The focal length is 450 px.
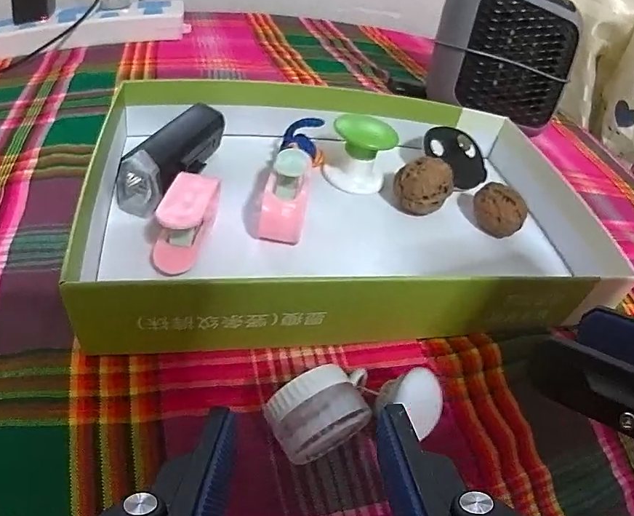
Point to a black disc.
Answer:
(456, 157)

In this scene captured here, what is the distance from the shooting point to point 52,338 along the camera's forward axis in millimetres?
134

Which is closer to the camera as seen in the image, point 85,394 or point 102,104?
point 85,394

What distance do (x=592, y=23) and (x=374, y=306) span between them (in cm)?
72.2

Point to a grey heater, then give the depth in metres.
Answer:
(504, 47), 0.281 metres

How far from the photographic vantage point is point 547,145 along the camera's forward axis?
0.36m

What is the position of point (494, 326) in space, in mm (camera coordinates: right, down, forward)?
(72, 26, 170)

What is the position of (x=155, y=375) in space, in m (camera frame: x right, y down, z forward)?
(-0.052, 0.037, 0.133)

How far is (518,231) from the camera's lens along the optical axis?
235mm

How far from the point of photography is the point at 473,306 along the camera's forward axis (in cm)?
15.5

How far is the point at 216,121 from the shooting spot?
206 mm

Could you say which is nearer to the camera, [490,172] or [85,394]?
[85,394]

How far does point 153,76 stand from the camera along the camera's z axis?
293mm

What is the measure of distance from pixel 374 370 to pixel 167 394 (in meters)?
0.07

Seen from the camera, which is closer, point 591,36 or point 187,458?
point 187,458

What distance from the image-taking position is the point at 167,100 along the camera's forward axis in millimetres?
217

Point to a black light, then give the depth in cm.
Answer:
(172, 157), 17.8 cm

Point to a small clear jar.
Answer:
(318, 418)

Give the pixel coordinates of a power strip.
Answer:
[142, 26]

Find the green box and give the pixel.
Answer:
(328, 310)

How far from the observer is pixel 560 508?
12.3cm

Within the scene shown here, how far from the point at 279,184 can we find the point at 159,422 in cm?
10.8

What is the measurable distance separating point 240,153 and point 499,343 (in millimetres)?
157
